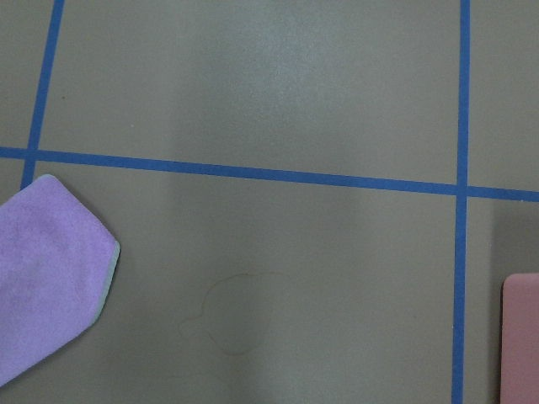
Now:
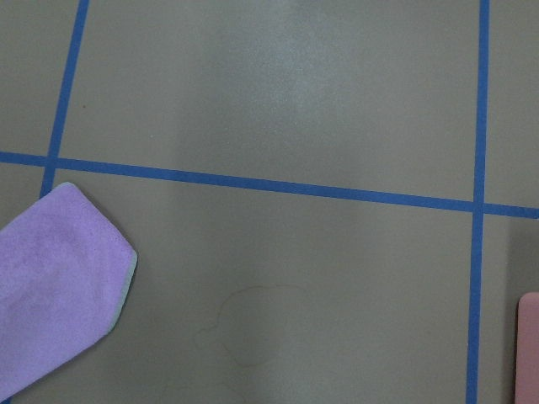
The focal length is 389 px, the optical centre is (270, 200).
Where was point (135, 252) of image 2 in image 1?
[117, 243]
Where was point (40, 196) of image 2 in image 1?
[20, 188]
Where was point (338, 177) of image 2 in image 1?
[322, 163]
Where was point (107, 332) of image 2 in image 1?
[91, 324]
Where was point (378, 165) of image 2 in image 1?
[361, 151]
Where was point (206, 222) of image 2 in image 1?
[190, 211]
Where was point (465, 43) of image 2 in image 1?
[446, 28]
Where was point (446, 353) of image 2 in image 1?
[432, 337]
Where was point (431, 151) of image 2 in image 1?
[414, 136]
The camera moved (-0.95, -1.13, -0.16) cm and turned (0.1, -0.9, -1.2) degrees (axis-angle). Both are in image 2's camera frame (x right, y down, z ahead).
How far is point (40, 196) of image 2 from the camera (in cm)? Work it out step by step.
Match in image 1: (20, 188)
Lens distortion: small
With the camera's turn undone = (20, 188) rotated by (-0.1, 0.9, 1.2) degrees = (29, 184)
Shift in y = 184 - 196 = -12 px
Pixels from centre = 184 - 200 = -16 px
Depth = (focal length * move down - pixels from centre * move ahead) / shift = (389 * (-1.13) - (-16) * (-0.16)) / (-12) = (-439.57 - 2.56) / (-12) = -442.13 / (-12) = 36.8 cm
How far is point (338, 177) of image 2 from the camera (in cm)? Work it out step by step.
Match in image 1: (322, 163)
Lens distortion: small
With the camera's turn undone = (322, 163) rotated by (-0.1, 0.9, 1.2) degrees = (329, 165)
Shift in y = 165 - 177 = -12 px
Pixels from centre = 165 - 200 = -35 px
Depth = (focal length * move down - pixels from centre * move ahead) / shift = (389 * (-1.13) - (-35) * (-0.16)) / (-12) = (-439.57 - 5.6) / (-12) = -445.17 / (-12) = 37.1 cm
